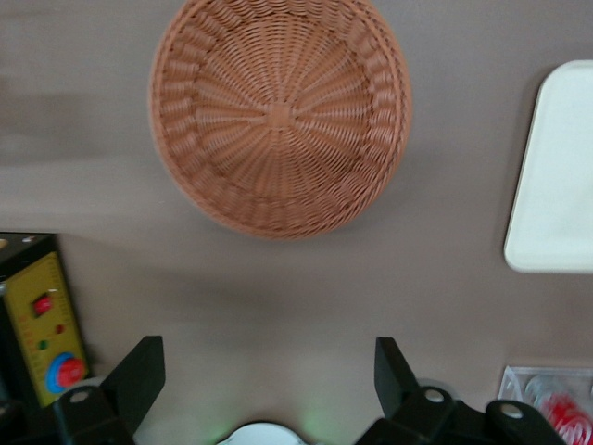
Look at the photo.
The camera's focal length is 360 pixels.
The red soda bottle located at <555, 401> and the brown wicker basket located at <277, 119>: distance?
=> 59.4 centimeters.
